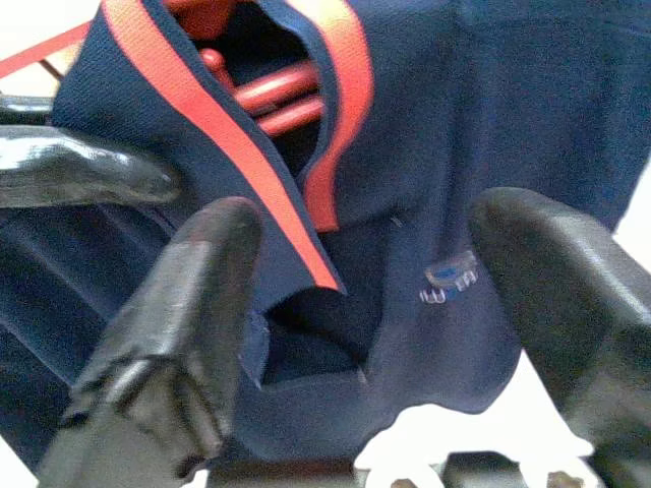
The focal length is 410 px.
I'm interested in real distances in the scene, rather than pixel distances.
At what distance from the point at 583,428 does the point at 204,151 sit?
0.399ft

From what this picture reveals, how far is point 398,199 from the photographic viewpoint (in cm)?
15.8

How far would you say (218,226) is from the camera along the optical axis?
77mm

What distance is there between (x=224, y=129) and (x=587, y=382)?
0.113m

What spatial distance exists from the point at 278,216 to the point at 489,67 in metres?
0.087

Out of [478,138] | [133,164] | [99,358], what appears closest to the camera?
[99,358]

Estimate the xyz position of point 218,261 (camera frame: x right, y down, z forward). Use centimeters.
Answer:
(-1.9, 0.4, 7.0)

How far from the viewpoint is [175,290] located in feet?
0.202

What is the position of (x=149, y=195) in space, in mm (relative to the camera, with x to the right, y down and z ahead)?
(-53, -13, 120)

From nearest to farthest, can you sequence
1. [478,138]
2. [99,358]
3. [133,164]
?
[99,358] → [133,164] → [478,138]

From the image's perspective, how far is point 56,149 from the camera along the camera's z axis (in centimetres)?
10.7

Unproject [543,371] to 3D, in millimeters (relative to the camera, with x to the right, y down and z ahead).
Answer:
(38, 23, 72)

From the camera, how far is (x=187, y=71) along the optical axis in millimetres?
115

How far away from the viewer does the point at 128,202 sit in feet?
0.400

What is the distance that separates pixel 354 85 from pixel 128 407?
103mm

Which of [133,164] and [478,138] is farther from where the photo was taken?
[478,138]

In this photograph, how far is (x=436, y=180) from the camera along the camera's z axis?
15.5cm

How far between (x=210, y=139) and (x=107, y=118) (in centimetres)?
3.0

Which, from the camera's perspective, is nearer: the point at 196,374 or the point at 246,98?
the point at 196,374

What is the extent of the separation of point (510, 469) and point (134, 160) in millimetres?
113

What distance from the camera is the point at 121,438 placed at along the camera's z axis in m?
0.055

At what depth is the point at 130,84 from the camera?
11.5 centimetres
